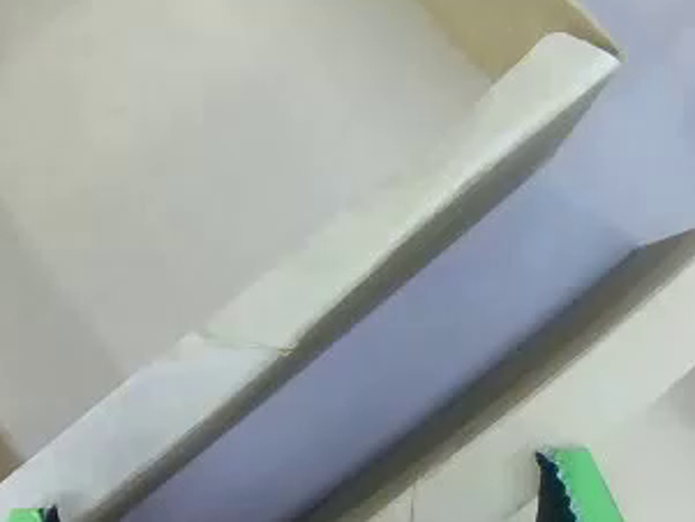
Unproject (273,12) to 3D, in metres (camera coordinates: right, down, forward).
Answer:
(-0.022, -0.076, 0.248)

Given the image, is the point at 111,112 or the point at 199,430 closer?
the point at 199,430

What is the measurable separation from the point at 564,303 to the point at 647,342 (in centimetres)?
9.2

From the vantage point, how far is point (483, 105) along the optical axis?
0.154 metres

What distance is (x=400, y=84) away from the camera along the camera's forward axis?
9.61 inches

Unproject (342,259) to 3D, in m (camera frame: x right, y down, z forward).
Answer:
(-0.001, 0.000, 0.152)

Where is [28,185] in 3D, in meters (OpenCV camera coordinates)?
(-0.099, -0.024, 0.247)

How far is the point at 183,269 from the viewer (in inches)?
9.59

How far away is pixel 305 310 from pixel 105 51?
14.1 centimetres

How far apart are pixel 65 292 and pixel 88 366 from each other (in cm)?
2.4

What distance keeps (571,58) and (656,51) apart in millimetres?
106

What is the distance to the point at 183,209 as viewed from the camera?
245 millimetres

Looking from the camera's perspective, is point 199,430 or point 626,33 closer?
point 199,430

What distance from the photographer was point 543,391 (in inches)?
5.72

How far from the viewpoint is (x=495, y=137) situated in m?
0.152

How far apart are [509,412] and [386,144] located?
0.116m

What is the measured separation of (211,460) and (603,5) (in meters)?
0.183

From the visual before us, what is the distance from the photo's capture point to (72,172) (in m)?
0.247

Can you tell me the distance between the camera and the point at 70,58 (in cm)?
25.0

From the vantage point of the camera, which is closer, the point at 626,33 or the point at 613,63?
the point at 613,63

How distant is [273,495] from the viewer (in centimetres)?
23.8
